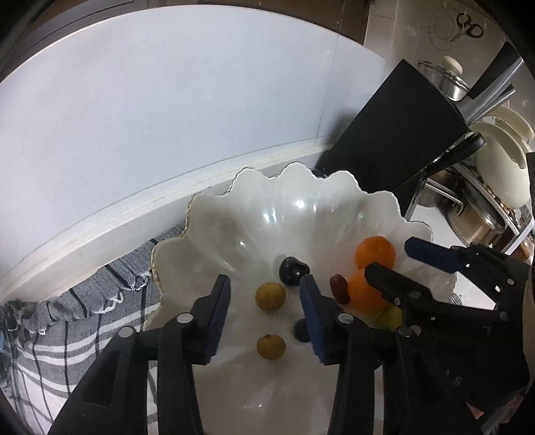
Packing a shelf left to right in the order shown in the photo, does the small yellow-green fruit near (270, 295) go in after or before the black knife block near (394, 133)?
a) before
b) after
a) before
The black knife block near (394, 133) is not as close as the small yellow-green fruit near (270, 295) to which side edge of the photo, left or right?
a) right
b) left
b) left
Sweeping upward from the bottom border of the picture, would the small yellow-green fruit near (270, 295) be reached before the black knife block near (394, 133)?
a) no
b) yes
b) yes
